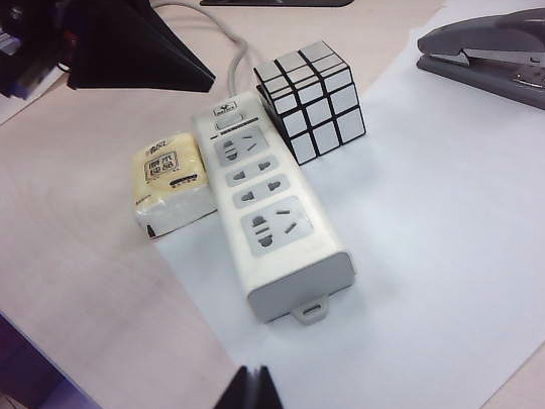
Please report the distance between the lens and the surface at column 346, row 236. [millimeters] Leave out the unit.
271
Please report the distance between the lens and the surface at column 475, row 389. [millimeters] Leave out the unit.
190
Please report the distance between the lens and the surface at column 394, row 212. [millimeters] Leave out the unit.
273
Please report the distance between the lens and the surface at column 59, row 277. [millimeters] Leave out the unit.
325
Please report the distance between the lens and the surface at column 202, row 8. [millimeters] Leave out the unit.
639
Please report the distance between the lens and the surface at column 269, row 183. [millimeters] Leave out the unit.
273
